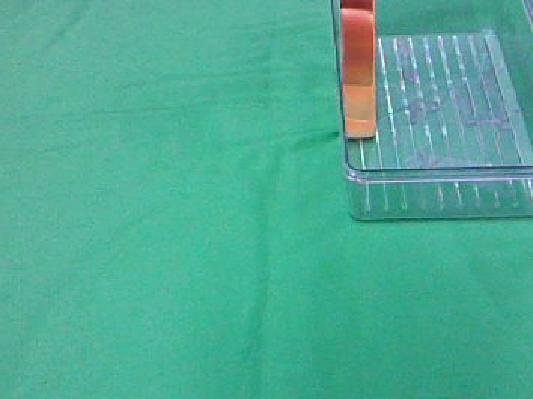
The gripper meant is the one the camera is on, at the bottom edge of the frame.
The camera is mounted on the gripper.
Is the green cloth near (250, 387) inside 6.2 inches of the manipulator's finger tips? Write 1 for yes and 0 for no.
0
